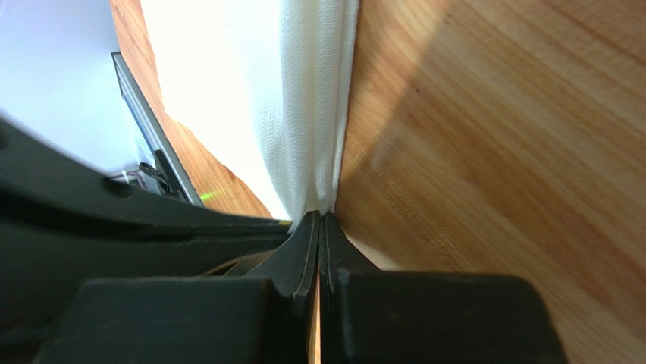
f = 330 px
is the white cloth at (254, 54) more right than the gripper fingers no
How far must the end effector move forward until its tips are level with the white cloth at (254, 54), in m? About 0.051 meters along the axis.
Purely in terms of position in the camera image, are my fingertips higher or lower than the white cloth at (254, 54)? The fingertips are lower in the camera image.
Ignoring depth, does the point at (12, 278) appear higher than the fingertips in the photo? No.
